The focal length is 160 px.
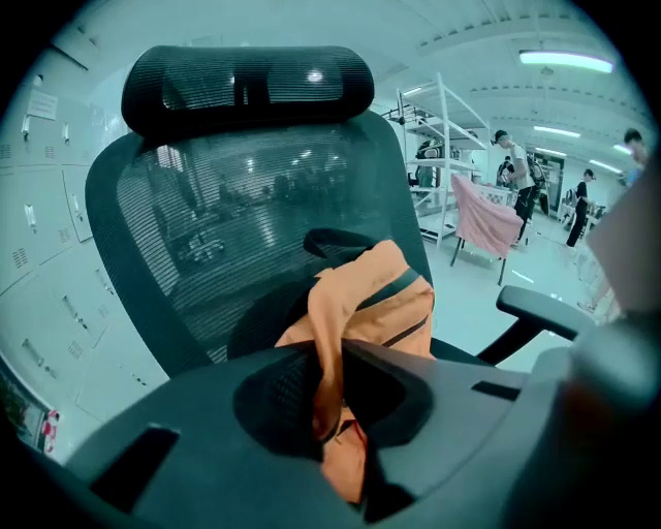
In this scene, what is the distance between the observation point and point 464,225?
1.128m

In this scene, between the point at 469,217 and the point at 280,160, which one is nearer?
the point at 280,160

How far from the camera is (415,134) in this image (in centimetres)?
153.1

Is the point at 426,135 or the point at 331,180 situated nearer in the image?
the point at 331,180

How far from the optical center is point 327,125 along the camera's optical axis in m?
0.211

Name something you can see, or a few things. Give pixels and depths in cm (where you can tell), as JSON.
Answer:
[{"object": "mesh backrest", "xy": [227, 207]}, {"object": "orange bag", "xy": [376, 305], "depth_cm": 13.2}]

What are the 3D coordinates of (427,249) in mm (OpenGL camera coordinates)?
(1162, 183, -1707)

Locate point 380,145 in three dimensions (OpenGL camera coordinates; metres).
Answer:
(0.097, 0.231, -0.252)

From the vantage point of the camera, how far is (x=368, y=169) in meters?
0.244

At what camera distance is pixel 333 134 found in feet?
0.695

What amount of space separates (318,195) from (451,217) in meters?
2.608

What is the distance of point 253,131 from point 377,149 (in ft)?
0.706

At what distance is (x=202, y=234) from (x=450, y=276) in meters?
1.681

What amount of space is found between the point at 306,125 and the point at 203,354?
1.154 ft

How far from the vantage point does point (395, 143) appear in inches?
10.46

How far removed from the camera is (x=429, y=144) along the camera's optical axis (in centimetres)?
135.6

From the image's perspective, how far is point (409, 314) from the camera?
0.146 m

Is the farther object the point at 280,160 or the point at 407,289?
the point at 280,160
